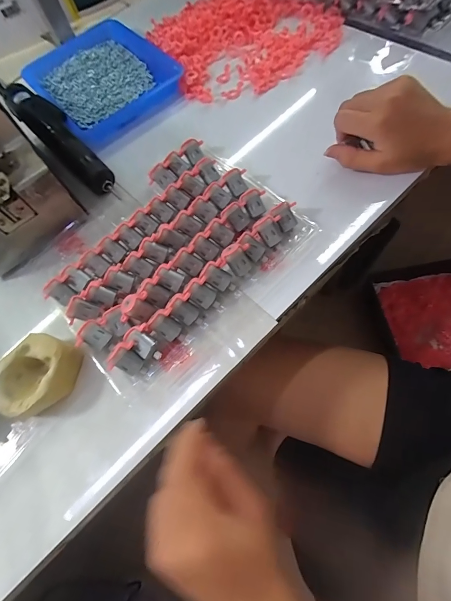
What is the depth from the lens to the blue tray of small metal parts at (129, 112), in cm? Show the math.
Edges: (70, 127), (174, 59)
True size across the line of sight ≈ 18.1 cm
Size in the image = √((174 − 70)² + (127 − 59)²) = 124 px
Focal length ≈ 320 px
Distance = focal length × true size / size in the image = 320 × 18.1 / 124 = 46.7 cm
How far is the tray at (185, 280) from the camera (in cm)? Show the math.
Edges: (102, 372), (291, 202)
True size across the line of sight ≈ 25.4 cm
Size in the image = √((291 − 102)² + (372 − 202)²) = 254 px
Distance = focal length × true size / size in the image = 320 × 25.4 / 254 = 32.0 cm
